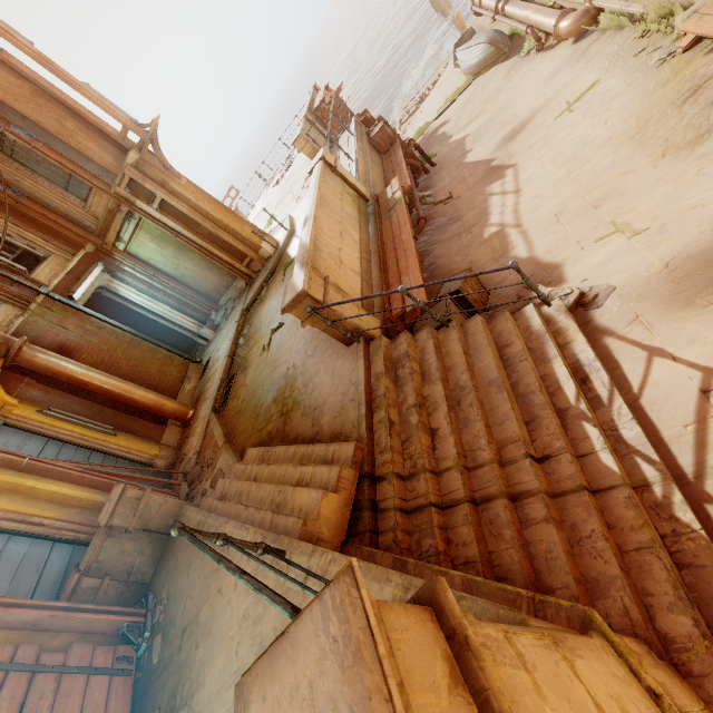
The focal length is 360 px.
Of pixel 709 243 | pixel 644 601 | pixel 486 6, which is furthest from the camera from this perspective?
pixel 486 6

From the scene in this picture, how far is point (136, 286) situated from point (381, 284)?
9.38 metres

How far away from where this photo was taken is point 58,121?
9.14 metres

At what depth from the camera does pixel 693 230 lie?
4328mm

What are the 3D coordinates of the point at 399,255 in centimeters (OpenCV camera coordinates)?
(81, -191, 674)

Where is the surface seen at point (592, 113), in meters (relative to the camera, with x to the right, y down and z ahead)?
(5.15, -5.32, 7.79)

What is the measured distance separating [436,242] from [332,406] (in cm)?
556

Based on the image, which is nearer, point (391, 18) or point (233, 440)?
point (233, 440)

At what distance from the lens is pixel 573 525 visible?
314 cm

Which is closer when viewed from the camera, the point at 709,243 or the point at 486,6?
the point at 709,243

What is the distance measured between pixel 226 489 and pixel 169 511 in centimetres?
111

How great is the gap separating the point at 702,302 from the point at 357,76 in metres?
80.2

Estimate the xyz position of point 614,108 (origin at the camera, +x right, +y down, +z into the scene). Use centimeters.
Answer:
(524, -503, 724)

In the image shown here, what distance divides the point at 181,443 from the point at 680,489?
32.4ft

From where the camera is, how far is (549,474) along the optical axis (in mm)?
3480

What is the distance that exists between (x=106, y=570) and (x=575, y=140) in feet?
37.8

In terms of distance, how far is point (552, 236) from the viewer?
6055 millimetres

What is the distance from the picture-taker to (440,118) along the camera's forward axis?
55.4 feet

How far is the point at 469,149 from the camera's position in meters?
11.8

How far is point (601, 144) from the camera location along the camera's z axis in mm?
6785

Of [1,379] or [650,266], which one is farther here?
[1,379]

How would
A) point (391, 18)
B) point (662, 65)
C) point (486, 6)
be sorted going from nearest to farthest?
point (662, 65) → point (486, 6) → point (391, 18)

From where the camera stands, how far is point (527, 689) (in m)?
1.17
